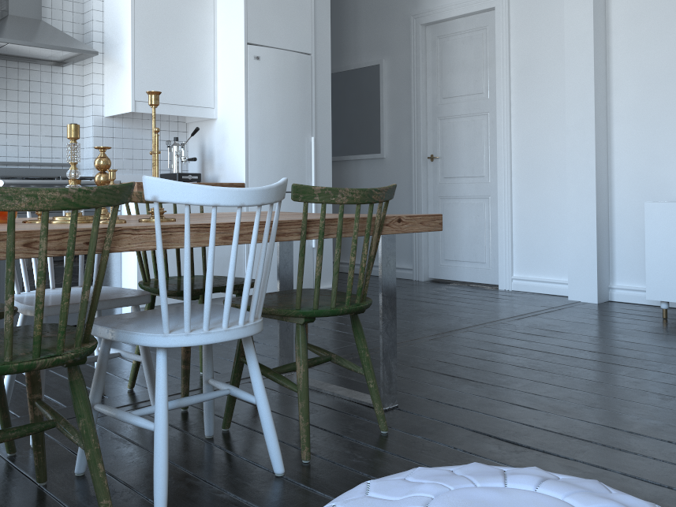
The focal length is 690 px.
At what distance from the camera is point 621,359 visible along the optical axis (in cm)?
339

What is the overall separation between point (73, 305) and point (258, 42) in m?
2.78

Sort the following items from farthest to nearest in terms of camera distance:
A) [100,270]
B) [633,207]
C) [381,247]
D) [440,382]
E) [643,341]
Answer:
[633,207] → [643,341] → [440,382] → [381,247] → [100,270]

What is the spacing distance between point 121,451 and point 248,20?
3143 mm

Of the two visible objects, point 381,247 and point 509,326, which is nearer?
point 381,247

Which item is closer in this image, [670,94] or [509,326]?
[509,326]

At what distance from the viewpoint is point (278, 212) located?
77.6 inches

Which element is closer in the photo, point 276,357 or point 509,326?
point 276,357

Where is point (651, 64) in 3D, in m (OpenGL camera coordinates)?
(2.21, 1.33, -4.81)

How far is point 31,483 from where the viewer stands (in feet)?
6.49

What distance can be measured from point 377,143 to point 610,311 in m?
2.83

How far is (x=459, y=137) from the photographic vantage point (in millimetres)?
6092

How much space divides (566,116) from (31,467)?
4283 millimetres

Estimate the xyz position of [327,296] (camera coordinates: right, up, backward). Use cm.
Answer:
(-4, -15, -241)

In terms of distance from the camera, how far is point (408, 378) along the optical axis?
3054 millimetres

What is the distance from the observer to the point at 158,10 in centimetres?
438

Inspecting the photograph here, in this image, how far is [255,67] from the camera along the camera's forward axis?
4.55 meters

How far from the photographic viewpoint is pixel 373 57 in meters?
6.69

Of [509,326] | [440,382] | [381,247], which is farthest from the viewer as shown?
[509,326]

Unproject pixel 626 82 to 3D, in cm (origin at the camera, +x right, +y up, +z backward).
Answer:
(208, 123, -495)

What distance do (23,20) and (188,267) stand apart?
3129 millimetres

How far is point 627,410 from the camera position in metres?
2.61

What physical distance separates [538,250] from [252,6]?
2902 millimetres
